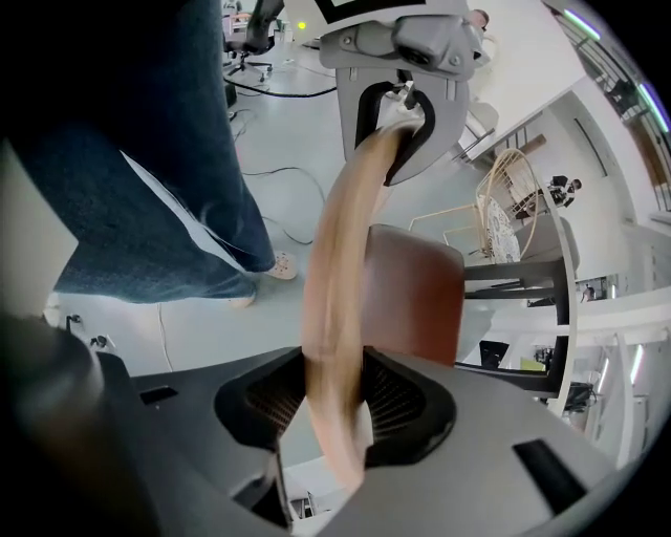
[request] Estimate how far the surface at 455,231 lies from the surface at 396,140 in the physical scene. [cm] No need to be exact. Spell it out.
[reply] One hundred thirty-eight centimetres
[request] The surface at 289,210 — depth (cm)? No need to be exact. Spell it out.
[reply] Seventy-eight centimetres
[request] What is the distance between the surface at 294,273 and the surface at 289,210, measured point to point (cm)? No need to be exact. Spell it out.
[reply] Thirty-three centimetres
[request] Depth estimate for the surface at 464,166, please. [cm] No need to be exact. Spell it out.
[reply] One hundred fifty centimetres
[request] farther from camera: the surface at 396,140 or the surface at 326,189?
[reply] The surface at 326,189
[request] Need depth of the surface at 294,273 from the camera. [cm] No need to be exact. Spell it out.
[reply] Seventy-five centimetres
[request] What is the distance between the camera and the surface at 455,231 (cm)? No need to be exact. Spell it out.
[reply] One hundred eleven centimetres
